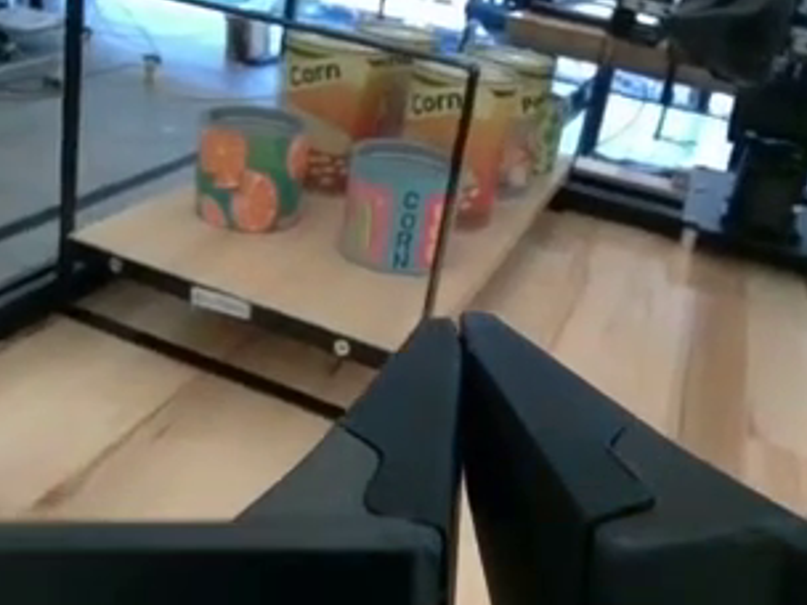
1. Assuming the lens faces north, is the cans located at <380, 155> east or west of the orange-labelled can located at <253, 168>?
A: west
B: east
B: east
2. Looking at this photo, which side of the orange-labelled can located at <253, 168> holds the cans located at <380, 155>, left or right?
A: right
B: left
A: right
